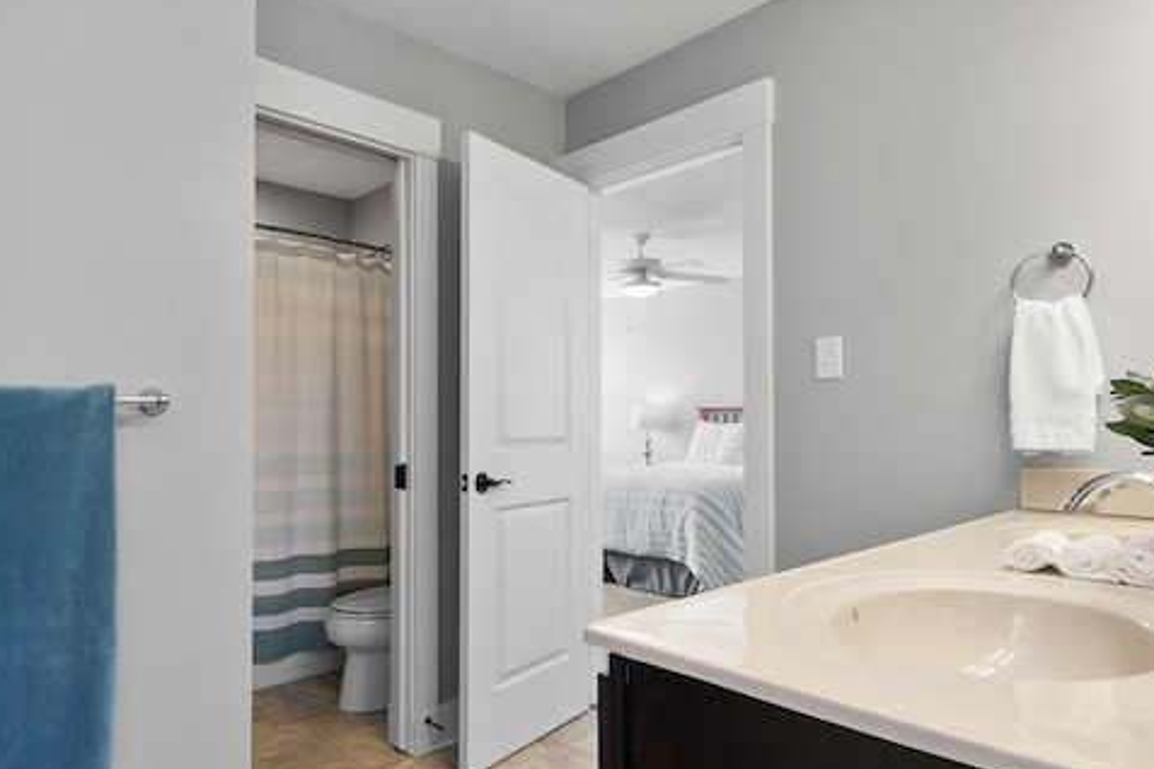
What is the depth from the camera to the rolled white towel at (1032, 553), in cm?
106.9
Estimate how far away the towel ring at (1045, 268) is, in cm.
167.1
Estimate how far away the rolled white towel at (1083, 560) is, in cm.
103.0
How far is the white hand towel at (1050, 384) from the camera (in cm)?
163.3
